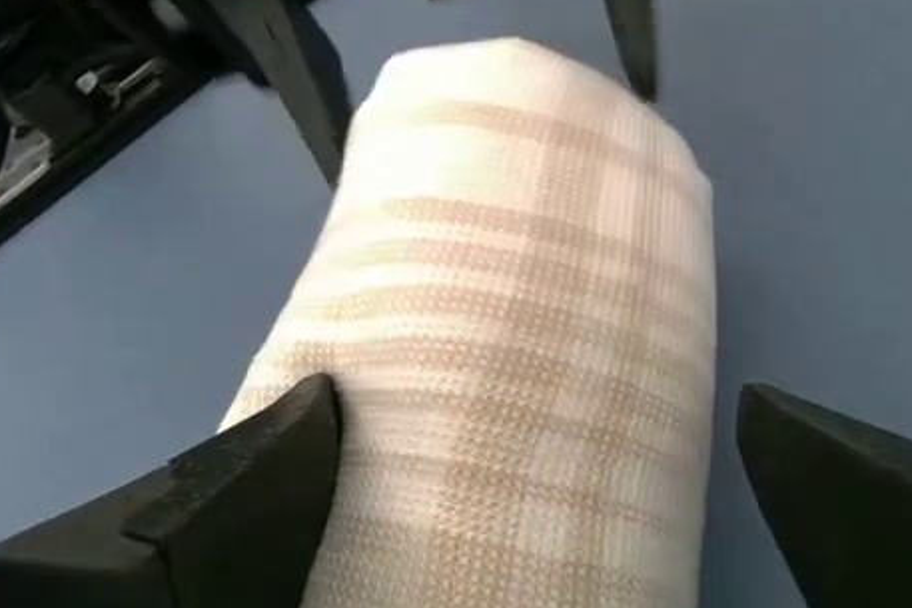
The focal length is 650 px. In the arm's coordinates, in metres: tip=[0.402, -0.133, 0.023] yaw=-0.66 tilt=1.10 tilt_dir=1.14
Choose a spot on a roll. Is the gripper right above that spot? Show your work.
Roll: pixel (507, 323)
Going straight down, the gripper lands at: (552, 423)
Error right in the image ≈ 0.000 m
Error up in the image ≈ 0.008 m
Image right, in the arm's axes = (cos(yaw), sin(yaw)) = (cos(-0.66), sin(-0.66)) = (0.790, -0.613)
Image up, in the arm's axes = (-sin(yaw), cos(yaw)) = (0.613, 0.790)
Move = error right · image right + error up · image up = 0.000 · (0.790, -0.613) + 0.008 · (0.613, 0.790) = (0.005, 0.006) m
Target = tip + move = (0.402, -0.133) + (0.005, 0.006) = (0.407, -0.127) m
Distance to move = √(0.005² + 0.006²) = 0.008 m
Lined up (within 0.02 m)? 0.008 < 0.02, so yes
